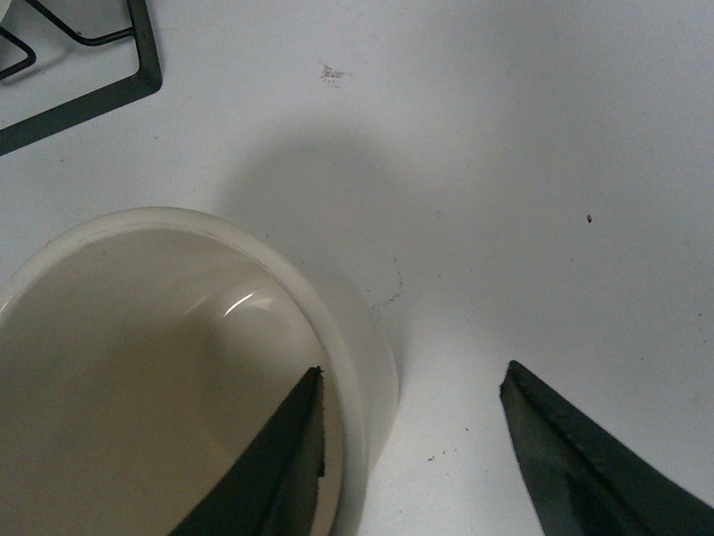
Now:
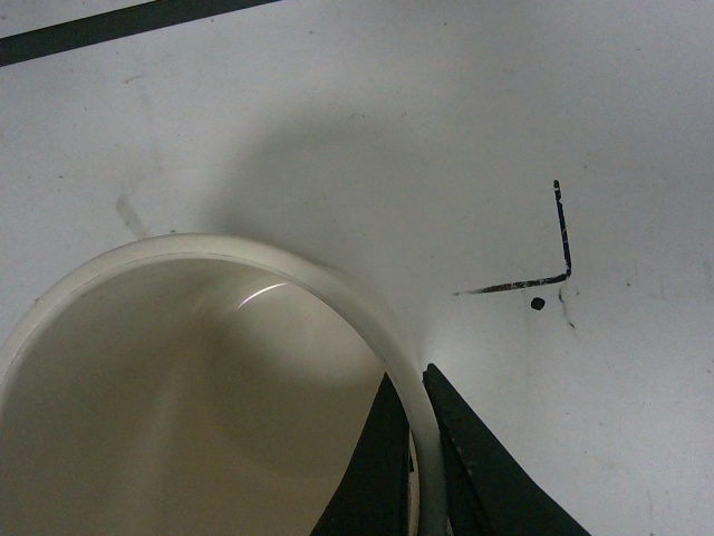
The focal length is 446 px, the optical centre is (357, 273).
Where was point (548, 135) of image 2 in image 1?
[235, 214]
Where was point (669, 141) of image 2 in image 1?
[331, 204]
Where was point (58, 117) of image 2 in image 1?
out of view
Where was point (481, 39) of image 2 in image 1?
[180, 145]
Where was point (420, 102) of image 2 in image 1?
[138, 202]
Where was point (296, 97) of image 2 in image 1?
[51, 213]
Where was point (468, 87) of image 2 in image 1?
[172, 185]
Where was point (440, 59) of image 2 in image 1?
[151, 166]
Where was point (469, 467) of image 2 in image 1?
on the gripper
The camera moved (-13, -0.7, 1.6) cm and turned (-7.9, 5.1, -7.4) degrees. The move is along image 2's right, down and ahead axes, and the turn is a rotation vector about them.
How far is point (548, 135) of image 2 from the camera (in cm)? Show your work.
In image 1: (235, 214)
Lens distortion: small
Without the rotation = (235, 214) rotated by (7.9, -5.1, 7.4) degrees = (200, 128)
Shift in x = 200 - 548 = -348 px
Pixels from centre = 200 - 357 = -157 px
Depth = (focal length * move right - pixels from centre * move ahead) / shift = (446 * (-13) - (-157) * 1.6) / (-348) = (-5798 - (-251.2)) / (-348) = -5546.8 / (-348) = 15.9 cm
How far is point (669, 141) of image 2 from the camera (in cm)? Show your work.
In image 1: (331, 204)
Lens distortion: small
Without the rotation = (331, 204) rotated by (7.9, -5.1, 7.4) degrees = (303, 133)
Shift in x = 303 - 669 = -366 px
Pixels from centre = 303 - 357 = -54 px
Depth = (focal length * move right - pixels from centre * move ahead) / shift = (446 * (-13) - (-54) * 1.6) / (-366) = (-5798 - (-86.4)) / (-366) = -5711.6 / (-366) = 15.6 cm
